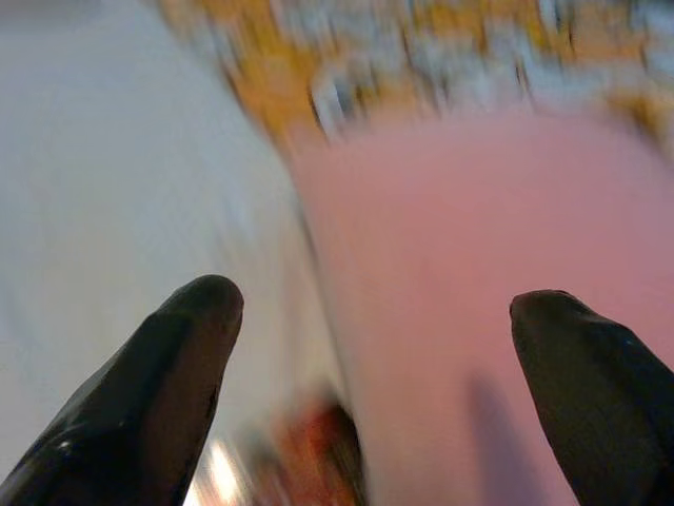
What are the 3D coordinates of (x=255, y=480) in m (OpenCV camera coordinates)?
(-0.050, 0.133, 0.253)

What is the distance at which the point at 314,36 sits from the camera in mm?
625

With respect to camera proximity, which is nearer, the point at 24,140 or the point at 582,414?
the point at 582,414

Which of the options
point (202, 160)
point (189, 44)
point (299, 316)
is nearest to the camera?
point (299, 316)

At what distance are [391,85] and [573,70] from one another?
0.817 feet

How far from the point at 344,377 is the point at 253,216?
183 millimetres

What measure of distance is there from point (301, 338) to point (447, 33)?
1.747ft

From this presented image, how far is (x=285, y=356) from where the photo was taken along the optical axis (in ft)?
1.002

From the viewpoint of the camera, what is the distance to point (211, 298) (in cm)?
9.0

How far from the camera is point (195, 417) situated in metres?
0.077

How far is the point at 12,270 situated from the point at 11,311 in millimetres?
45

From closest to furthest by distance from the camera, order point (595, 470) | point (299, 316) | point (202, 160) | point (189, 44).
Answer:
1. point (595, 470)
2. point (299, 316)
3. point (202, 160)
4. point (189, 44)

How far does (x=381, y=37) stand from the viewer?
0.620 m

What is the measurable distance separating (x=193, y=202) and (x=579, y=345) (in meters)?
0.387

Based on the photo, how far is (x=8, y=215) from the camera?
0.397 meters

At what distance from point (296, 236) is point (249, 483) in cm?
19.9

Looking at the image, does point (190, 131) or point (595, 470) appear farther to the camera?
point (190, 131)

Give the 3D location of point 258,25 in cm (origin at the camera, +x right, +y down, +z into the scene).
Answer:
(-12.5, -35.2, 65.1)

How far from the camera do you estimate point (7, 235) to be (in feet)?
1.246

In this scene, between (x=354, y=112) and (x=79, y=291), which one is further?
(x=354, y=112)

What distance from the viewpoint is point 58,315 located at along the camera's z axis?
0.326 meters

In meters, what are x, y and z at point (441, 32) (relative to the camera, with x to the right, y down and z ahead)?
(0.151, -0.331, 0.630)

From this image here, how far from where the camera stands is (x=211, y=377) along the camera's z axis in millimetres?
85
